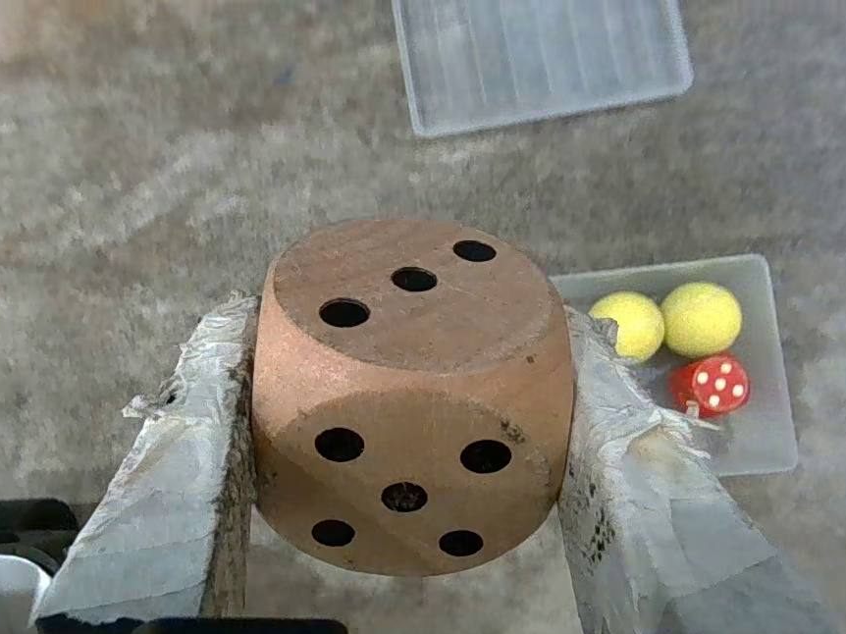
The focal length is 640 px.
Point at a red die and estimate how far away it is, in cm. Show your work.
Location: (711, 389)
Edges: (674, 400), (747, 374)
Apparent size = √((747 − 674)² + (400 − 374)²) = 77 px
True size ≈ 6.3 cm
Depth = focal length × true size / apparent size = 640 × 6.3 / 77 = 52.4 cm
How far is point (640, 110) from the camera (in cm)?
61.3
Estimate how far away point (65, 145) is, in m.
0.662
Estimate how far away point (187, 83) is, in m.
0.656
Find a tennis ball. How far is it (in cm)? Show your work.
Location: (628, 307)
Edges: (610, 293), (654, 352)
Apparent size = √((654 − 610)² + (352 − 293)²) = 74 px
True size ≈ 6.1 cm
Depth = focal length × true size / apparent size = 640 × 6.1 / 74 = 52.8 cm
